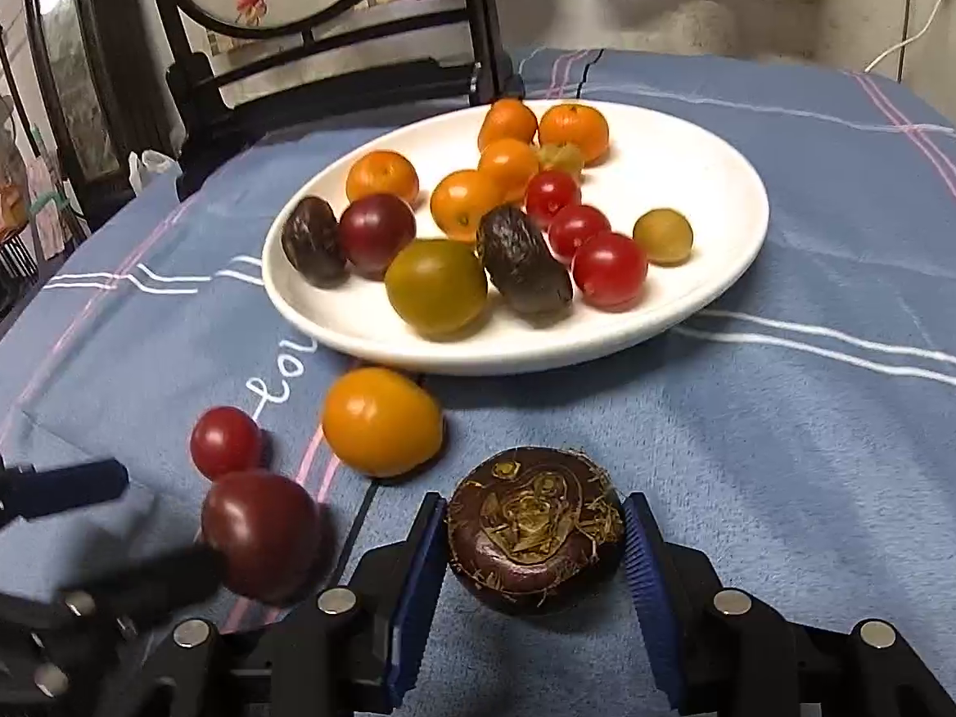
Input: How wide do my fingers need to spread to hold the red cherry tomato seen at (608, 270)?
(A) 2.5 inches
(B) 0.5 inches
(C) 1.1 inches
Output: (C)
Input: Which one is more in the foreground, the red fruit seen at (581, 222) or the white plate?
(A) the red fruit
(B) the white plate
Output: (A)
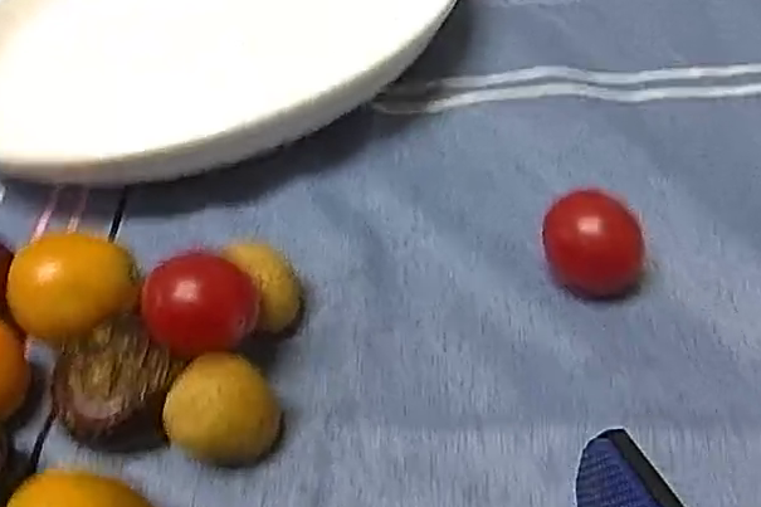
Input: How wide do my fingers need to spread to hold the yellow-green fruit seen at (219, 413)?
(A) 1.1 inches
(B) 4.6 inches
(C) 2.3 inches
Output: (A)
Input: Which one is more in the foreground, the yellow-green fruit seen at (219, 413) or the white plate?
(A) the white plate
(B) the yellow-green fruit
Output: (B)
